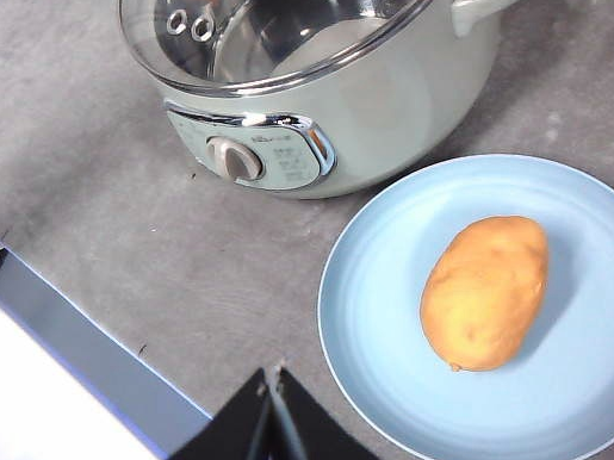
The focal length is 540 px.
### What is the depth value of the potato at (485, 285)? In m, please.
~0.287 metres

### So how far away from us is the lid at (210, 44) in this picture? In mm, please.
~426 millimetres

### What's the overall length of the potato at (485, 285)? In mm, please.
~92 millimetres

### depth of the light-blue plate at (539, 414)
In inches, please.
~12.0 inches

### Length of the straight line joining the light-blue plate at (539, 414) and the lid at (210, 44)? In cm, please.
~35.1 centimetres

